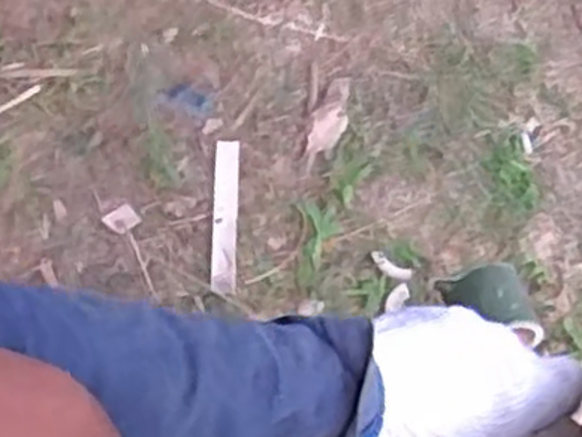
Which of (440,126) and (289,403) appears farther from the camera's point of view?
(440,126)

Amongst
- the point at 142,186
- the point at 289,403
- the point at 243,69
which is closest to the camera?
the point at 289,403

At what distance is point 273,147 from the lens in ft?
3.119

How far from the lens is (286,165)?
0.937 meters

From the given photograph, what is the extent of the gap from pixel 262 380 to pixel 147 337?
57 millimetres

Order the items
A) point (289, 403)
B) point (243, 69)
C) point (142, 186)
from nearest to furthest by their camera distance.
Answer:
point (289, 403) → point (142, 186) → point (243, 69)

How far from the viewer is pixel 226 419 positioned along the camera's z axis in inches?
16.16

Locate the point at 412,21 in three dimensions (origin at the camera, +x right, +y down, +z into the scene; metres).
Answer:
(0.120, -0.197, 1.052)

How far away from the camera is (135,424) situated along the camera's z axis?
1.287 ft

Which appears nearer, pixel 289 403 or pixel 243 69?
pixel 289 403

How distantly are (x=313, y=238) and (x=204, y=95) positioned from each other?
0.629 ft

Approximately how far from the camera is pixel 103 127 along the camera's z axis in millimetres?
931

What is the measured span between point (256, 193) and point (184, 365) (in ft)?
1.729

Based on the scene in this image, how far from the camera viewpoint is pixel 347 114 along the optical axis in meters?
0.971

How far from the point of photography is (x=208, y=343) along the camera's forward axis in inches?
16.43

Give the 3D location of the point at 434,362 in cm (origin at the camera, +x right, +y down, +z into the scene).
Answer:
(6.7, 6.9, 48.5)

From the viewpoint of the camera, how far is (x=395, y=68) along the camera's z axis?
1016mm

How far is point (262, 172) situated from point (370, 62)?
17.2 cm

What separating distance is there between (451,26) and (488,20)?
0.040 meters

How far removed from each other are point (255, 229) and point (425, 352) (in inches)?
16.58

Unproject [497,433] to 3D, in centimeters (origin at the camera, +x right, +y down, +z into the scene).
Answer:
(9.7, 10.2, 48.5)

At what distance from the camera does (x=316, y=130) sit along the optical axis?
0.962m
